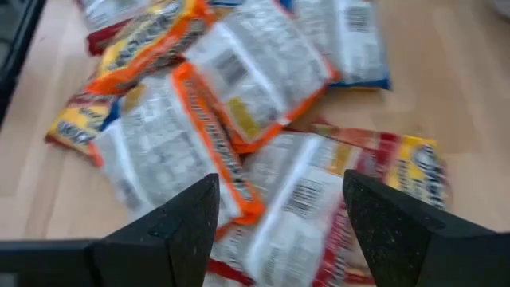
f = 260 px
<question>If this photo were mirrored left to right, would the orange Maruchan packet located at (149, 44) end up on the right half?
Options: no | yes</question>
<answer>yes</answer>
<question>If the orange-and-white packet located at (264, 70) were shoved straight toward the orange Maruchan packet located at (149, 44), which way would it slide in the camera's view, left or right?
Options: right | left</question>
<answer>left</answer>
